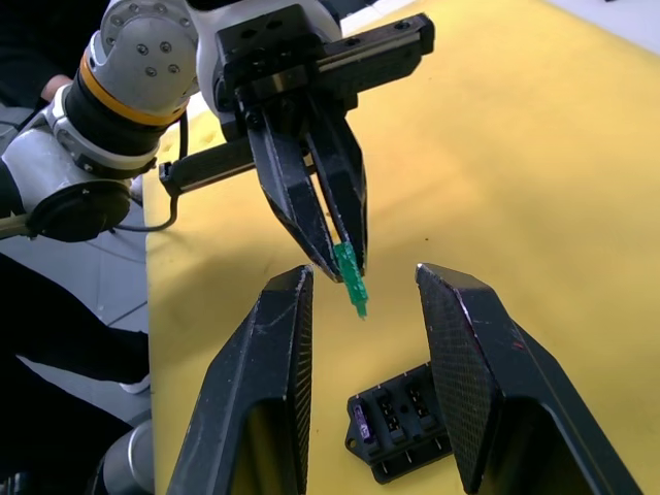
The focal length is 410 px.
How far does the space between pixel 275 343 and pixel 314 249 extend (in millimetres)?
51

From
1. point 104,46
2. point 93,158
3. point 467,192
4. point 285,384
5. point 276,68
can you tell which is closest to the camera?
point 285,384

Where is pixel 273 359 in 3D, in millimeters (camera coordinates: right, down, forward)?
(-9, 18, 64)

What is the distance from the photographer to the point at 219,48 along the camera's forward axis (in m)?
0.150

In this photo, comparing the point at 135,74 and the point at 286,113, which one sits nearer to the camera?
the point at 286,113

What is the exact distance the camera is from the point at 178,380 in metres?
0.309

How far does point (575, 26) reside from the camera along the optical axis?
16.49 inches

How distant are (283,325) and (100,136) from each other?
0.233 m

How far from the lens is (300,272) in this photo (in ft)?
0.297

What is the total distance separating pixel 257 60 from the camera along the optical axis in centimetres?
14.4

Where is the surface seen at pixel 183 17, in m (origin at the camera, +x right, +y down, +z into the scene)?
(-0.075, -0.114, 0.203)

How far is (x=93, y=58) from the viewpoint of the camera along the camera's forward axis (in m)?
0.218

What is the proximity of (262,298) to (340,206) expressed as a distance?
0.171 feet

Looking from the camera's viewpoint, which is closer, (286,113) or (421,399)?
(286,113)

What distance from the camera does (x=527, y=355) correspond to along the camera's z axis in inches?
2.50

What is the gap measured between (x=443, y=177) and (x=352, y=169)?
23.5cm

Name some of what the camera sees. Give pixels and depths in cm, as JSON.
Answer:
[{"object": "purple fuse", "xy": [360, 417], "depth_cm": 22.9}, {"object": "green fuse", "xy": [354, 281], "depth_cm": 11.0}]

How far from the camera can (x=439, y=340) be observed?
0.086 m
